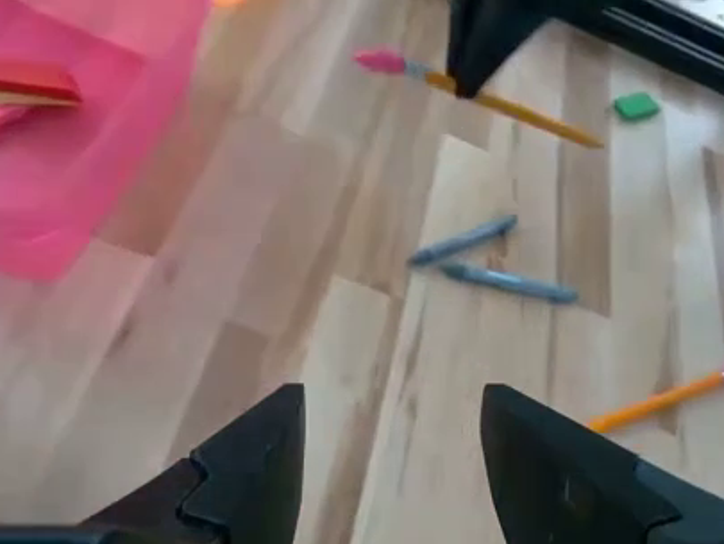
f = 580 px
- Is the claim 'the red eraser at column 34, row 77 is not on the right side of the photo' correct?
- yes
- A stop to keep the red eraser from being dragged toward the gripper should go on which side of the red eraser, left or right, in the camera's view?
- right
